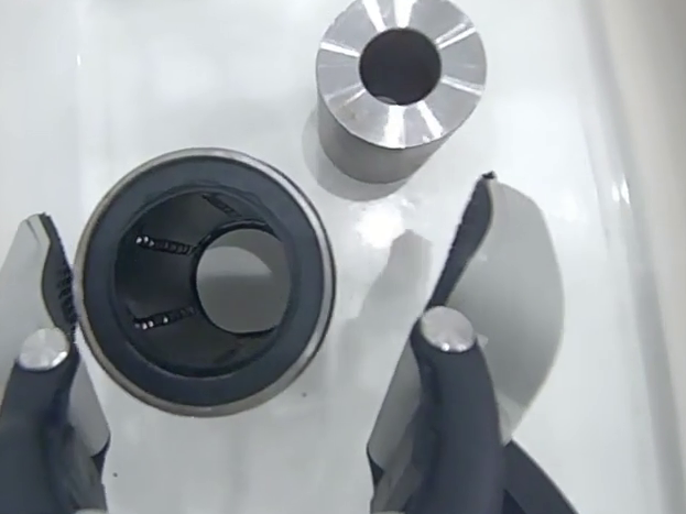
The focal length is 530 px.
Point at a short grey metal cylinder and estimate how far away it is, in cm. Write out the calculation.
Pixel: (401, 61)
Edges: (333, 23), (447, 137)
Span in pixels = √((447 - 333)² + (137 - 23)²) = 161 px
Real span ≈ 3.7 cm
Distance from the camera = focal length × real span / span in pixels = 530 × 3.7 / 161 = 12.2 cm
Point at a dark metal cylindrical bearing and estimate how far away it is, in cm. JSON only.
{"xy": [206, 271], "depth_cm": 16.5}
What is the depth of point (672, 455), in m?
0.147
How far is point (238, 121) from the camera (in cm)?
17.5
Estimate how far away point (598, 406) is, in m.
0.152
